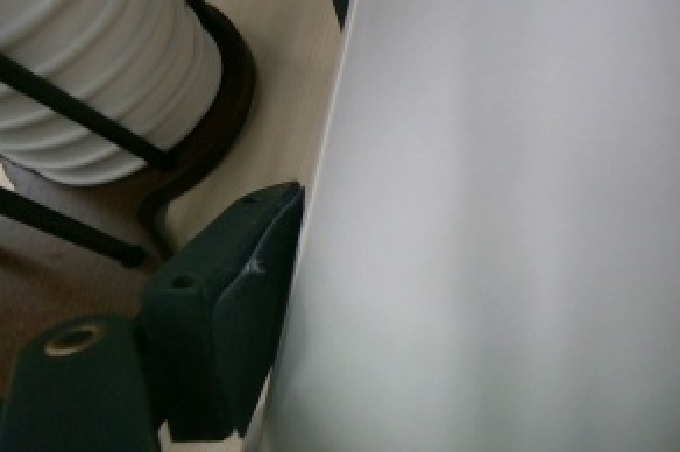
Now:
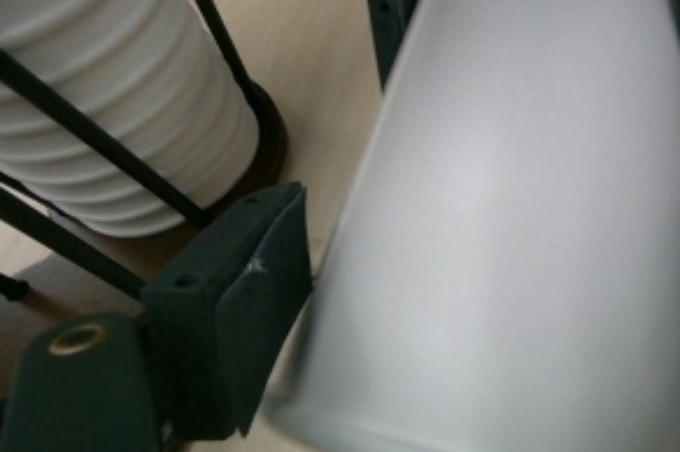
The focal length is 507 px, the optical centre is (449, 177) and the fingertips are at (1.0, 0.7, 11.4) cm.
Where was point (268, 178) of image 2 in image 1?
[237, 112]
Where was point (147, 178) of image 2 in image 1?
[95, 120]
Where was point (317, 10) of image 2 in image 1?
out of view
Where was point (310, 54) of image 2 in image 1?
out of view
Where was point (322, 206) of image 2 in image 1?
[297, 141]
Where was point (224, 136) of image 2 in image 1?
[179, 68]
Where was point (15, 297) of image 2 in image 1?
out of view
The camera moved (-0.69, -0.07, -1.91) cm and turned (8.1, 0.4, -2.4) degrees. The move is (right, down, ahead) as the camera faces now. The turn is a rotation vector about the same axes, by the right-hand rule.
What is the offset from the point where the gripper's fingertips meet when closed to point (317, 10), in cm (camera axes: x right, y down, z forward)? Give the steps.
Same point in image 1: out of view, so can't triangulate
Estimated depth ≈ 29.7 cm
Right of the camera = (x - centre x) · depth / focal length = (317 - 449) · 29.7 / 507 = -7.7 cm
Down from the camera = (y - centre y) · depth / focal length = (10 - 177) · 29.7 / 507 = -9.8 cm
Offset = (right, down, depth) - fingertips = (-7.7, -9.8, 29.7) - (1.0, 0.7, 11.4) = (-8.7, -10.5, 18.3) cm
Between the fingers? no
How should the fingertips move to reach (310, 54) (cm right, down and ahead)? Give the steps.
Same point in image 1: out of view, so can't triangulate
Estimated depth ≈ 27.8 cm
Right of the camera = (x - centre x) · depth / focal length = (310 - 449) · 27.8 / 507 = -7.6 cm
Down from the camera = (y - centre y) · depth / focal length = (54 - 177) · 27.8 / 507 = -6.7 cm
Offset = (right, down, depth) - fingertips = (-7.6, -6.7, 27.8) - (1.0, 0.7, 11.4) = (-8.6, -7.4, 16.4) cm
Between the fingers? no
